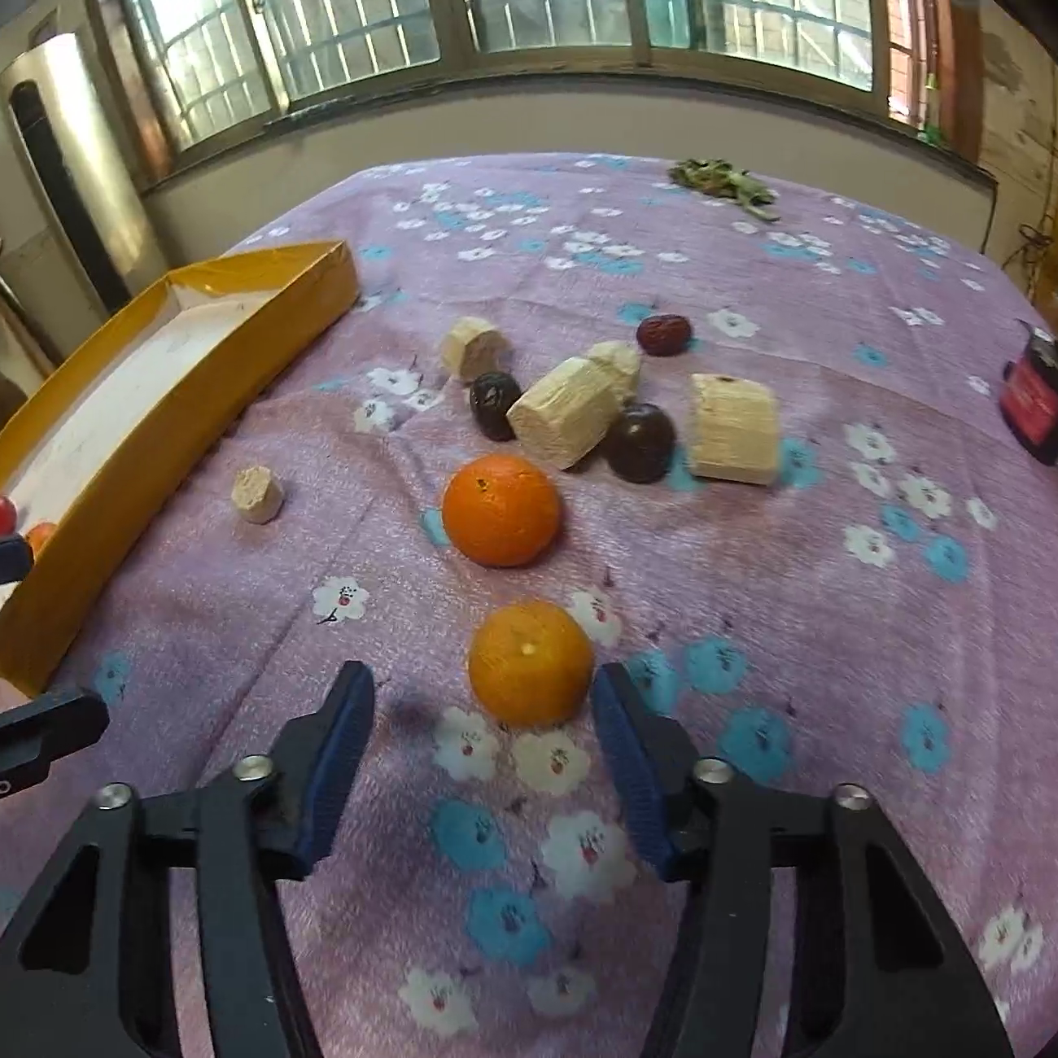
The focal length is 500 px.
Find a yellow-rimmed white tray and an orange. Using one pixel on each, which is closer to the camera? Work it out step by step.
Yellow-rimmed white tray: at (90, 456), depth ~ 25.4 cm
Orange: at (529, 655), depth ~ 11.5 cm
Compare the depths: 11.5 < 25.4
Closer: orange
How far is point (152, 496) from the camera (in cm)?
19.7
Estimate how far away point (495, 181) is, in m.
0.42
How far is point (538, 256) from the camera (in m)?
0.29
